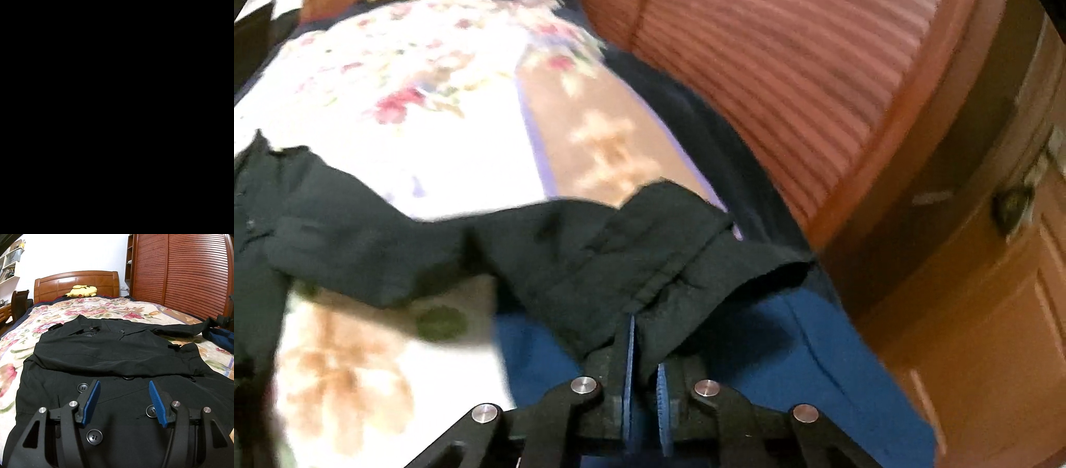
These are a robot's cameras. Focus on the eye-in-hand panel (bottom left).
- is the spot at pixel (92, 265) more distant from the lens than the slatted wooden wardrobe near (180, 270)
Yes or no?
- yes
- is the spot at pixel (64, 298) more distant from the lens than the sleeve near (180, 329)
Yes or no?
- yes
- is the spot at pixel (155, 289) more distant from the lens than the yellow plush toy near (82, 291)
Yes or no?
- no
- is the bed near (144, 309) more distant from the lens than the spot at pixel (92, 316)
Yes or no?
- yes
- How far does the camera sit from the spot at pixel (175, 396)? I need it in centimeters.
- 16.5 centimeters
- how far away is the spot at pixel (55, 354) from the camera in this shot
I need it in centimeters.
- 25.9 centimeters
